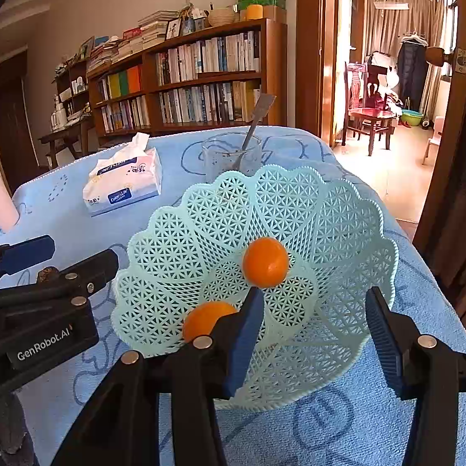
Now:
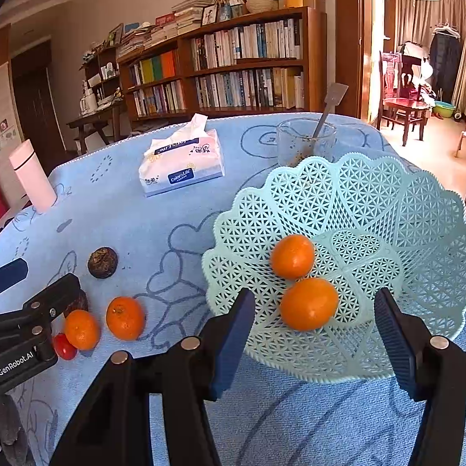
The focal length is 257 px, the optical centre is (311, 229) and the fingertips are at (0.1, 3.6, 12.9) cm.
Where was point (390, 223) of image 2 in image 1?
[308, 237]
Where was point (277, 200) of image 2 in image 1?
[193, 217]
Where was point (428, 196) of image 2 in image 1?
[346, 207]
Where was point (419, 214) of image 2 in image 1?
[337, 227]
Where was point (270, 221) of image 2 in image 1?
[187, 239]
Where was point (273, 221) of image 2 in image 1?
[190, 239]
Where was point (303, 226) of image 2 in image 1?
[220, 244]
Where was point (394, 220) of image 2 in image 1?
[312, 235]
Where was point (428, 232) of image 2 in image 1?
[345, 246]
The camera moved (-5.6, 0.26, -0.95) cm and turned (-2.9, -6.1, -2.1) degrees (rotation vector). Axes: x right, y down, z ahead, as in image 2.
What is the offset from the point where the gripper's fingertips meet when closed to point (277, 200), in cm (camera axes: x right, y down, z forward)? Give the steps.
Same point in image 1: (193, 217)
Lens distortion: too large to triangulate
Depth ≈ 25.4 cm
Right of the camera = (x - centre x) · depth / focal length = (277 - 311) · 25.4 / 257 = -3.4 cm
Down from the camera = (y - centre y) · depth / focal length = (200 - 229) · 25.4 / 257 = -2.9 cm
From the fingertips = (right, down, depth) - fingertips = (-3.4, -2.9, 25.4) - (0.1, 3.6, 12.9) = (-3.5, -6.5, 12.5) cm
Between the fingers? no
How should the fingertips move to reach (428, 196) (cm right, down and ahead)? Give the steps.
Same point in image 1: (346, 207)
Lens distortion: too large to triangulate
Depth ≈ 21.9 cm
Right of the camera ≈ 10.8 cm
Down from the camera ≈ -3.0 cm
From the fingertips = (right, down, depth) - fingertips = (10.8, -3.0, 21.9) - (0.1, 3.6, 12.9) = (10.7, -6.6, 9.0) cm
Between the fingers? no
